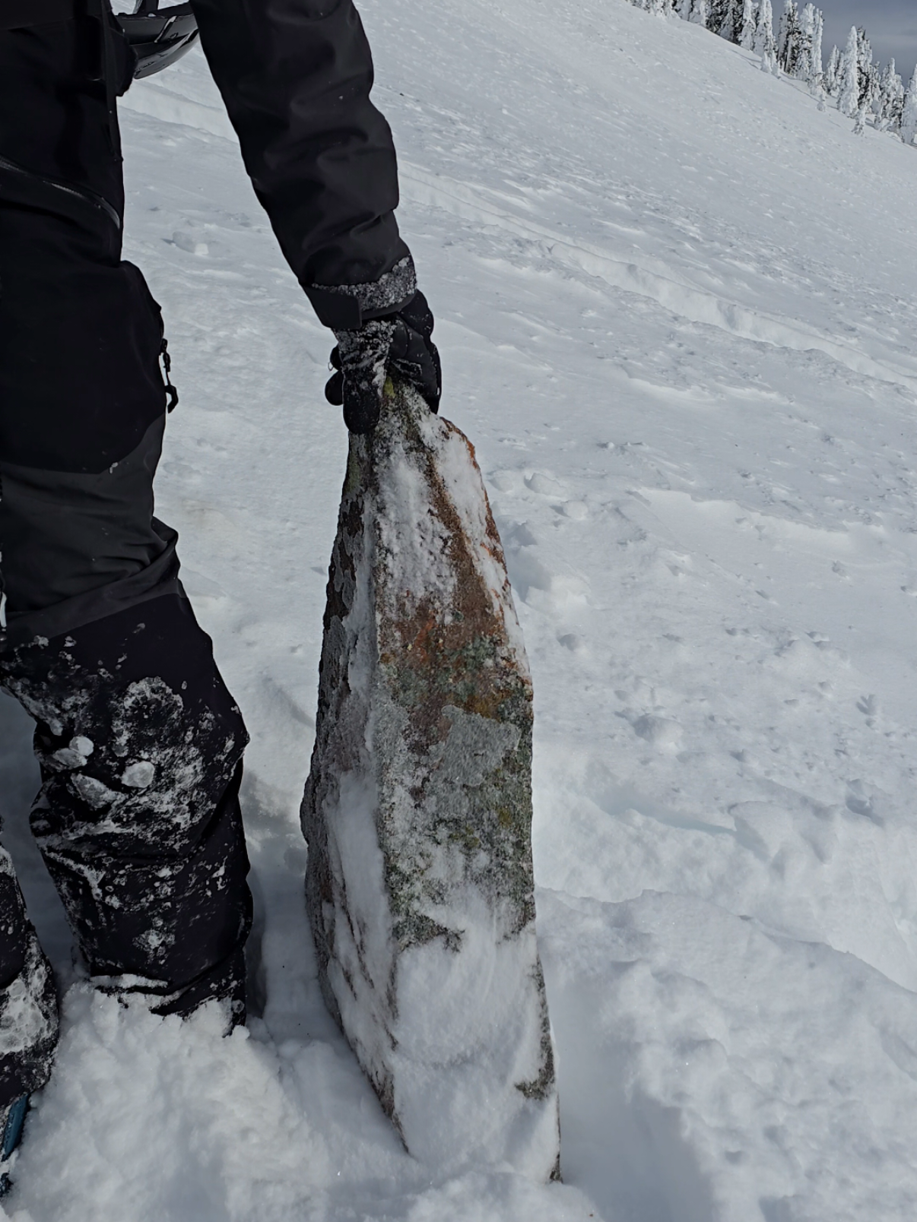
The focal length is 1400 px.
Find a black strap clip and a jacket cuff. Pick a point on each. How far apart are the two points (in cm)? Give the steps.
Black strap clip: pixel (168, 375), depth: about 139.5 cm
Jacket cuff: pixel (363, 297), depth: about 129.5 cm
Offset across the image: about 20.9 cm
Depth offset = 139.5 - 129.5 = 10.0 cm
Straight-line distance = sqrt(offset across the image^2 + depth offset^2) = sqrt(20.9^2 + 10.0^2) = 23.2 cm
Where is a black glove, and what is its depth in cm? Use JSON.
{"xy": [384, 358], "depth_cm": 135.2}
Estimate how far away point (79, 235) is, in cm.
120.6
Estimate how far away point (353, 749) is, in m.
1.438
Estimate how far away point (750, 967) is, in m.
1.585
